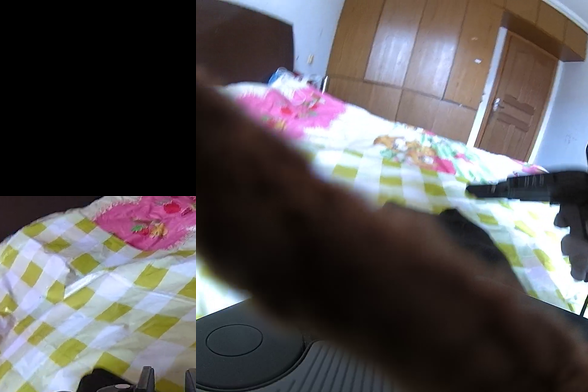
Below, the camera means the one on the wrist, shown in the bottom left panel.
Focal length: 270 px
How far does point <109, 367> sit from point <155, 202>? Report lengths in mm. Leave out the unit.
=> 669
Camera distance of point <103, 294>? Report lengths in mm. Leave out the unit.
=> 576
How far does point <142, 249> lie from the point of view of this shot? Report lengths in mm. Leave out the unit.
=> 741
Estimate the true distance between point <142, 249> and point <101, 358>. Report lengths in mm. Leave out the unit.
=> 416
